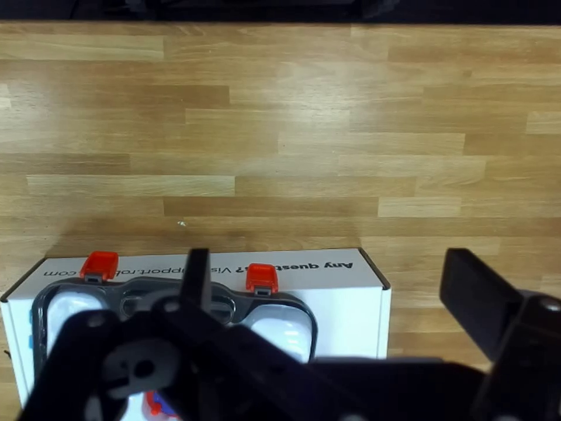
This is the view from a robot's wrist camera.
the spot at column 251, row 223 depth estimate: 55.6 centimeters
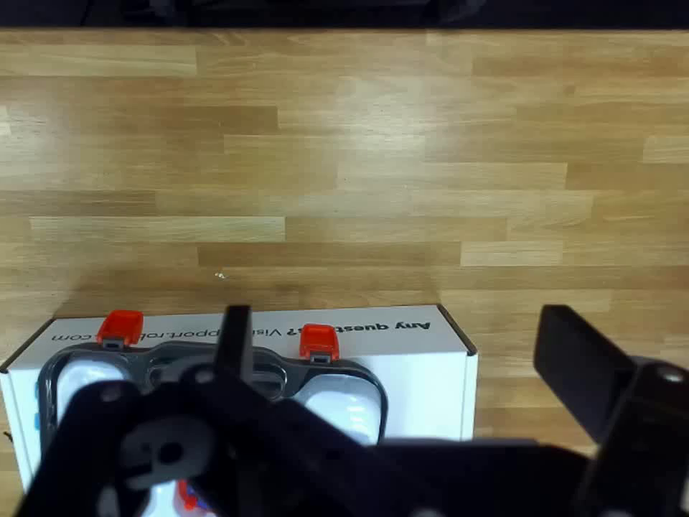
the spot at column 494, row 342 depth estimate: 59.8 centimeters
